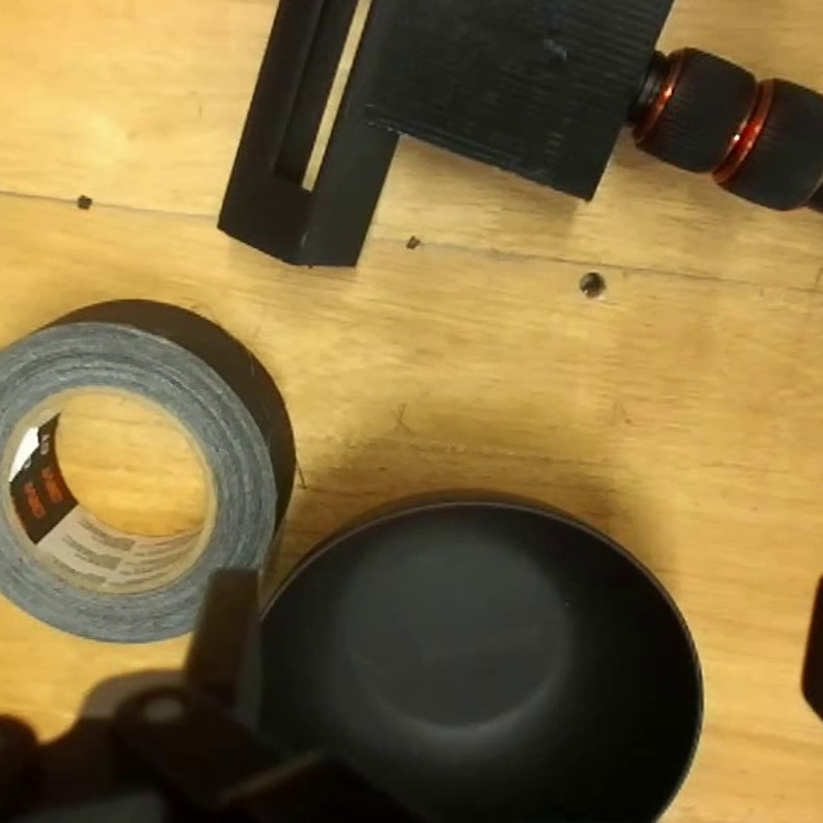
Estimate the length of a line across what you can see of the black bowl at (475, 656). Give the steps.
True span ≈ 16.4 cm
Edge pixels: (294, 569), (690, 759)
Span in the image = √((690 - 294)² + (759 - 569)²) = 439 px
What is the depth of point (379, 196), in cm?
38.1
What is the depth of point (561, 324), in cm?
39.2
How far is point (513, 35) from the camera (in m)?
0.298
